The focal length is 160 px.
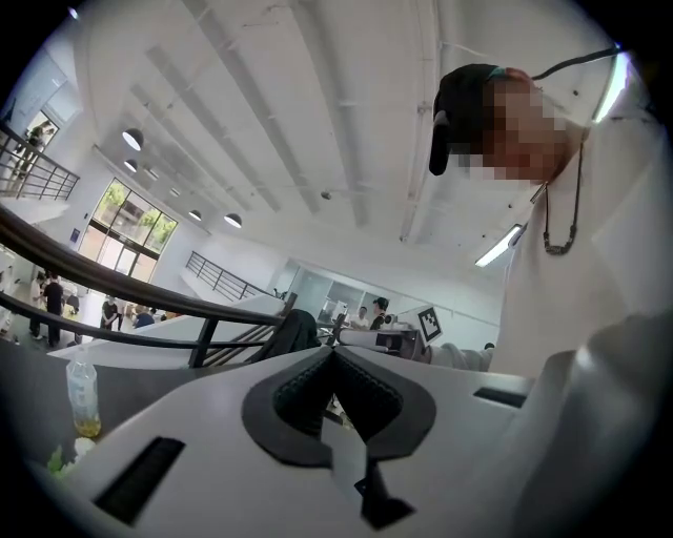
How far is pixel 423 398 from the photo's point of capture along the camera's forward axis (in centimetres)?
4.8

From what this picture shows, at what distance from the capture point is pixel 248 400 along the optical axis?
1.88 inches

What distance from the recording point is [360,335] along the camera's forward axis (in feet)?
0.734

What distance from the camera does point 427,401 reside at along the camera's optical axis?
46 mm

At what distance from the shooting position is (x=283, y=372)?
0.071 m

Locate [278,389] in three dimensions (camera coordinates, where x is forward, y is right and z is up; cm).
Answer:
(5.8, -2.4, -5.3)

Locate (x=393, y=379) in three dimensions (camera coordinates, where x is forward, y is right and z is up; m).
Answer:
(0.064, 0.029, -0.053)

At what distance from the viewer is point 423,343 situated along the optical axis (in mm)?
255

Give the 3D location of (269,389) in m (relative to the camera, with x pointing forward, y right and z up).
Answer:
(0.057, -0.028, -0.053)

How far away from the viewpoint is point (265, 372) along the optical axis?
0.070 metres

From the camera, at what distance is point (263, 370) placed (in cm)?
7.1

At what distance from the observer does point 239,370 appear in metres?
0.069
